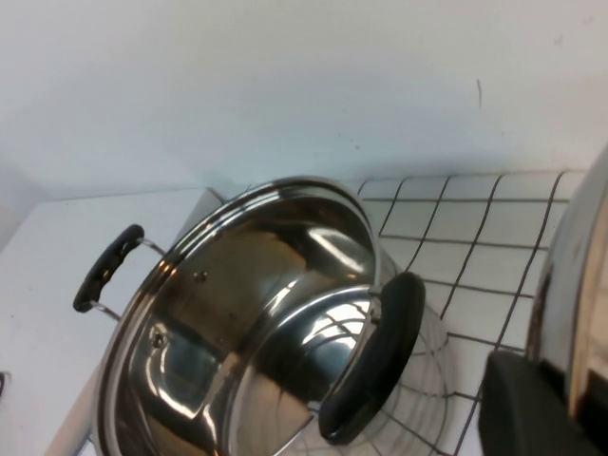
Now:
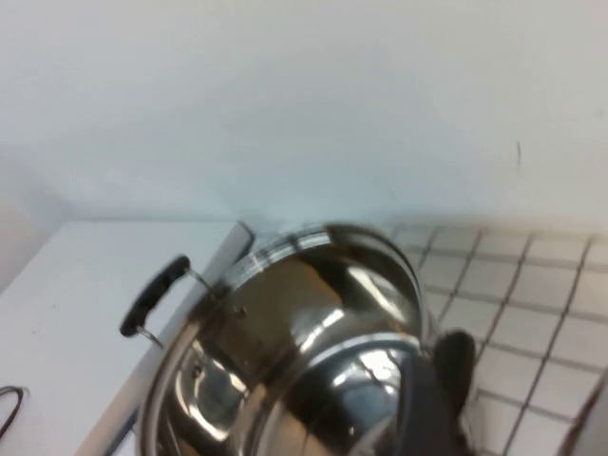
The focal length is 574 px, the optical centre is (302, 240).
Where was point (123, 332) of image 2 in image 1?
[77, 308]
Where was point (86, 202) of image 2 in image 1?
[54, 184]
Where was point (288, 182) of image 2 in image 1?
[248, 141]
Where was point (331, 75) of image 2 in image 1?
[270, 16]
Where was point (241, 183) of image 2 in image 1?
[202, 147]
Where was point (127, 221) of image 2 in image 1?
[98, 199]
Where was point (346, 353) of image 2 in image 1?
[314, 310]
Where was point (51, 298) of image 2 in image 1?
[28, 285]
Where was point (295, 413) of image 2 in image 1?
[268, 374]
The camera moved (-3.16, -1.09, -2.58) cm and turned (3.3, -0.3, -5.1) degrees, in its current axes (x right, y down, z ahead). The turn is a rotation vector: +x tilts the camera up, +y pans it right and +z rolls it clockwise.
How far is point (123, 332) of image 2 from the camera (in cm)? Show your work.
Match in image 1: (77, 308)
Lens distortion: small
Corrected for the turn = (77, 308) rotated by (-3.3, 0.3, 5.1) degrees = (72, 321)
Disparity in x = 72 - 123 = -51 px
Pixels from centre = 72 - 302 = -230 px
Depth = (focal length × move right - pixels from centre × move ahead) / disparity = (574 × (-3.16) - (-230) × (-2.58)) / (-51) = (-1813.84 - 593.4) / (-51) = -2407.24 / (-51) = 47.2 cm
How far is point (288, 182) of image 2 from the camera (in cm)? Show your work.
Match in image 1: (248, 141)
Lens distortion: small
Corrected for the turn = (248, 141) rotated by (-3.3, 0.3, 5.1) degrees = (259, 171)
Disparity in x = 259 - 288 = -29 px
Pixels from centre = 259 - 302 = -43 px
Depth = (focal length × move right - pixels from centre × move ahead) / disparity = (574 × (-3.16) - (-43) × (-2.58)) / (-29) = (-1813.84 - 110.94) / (-29) = -1924.78 / (-29) = 66.4 cm
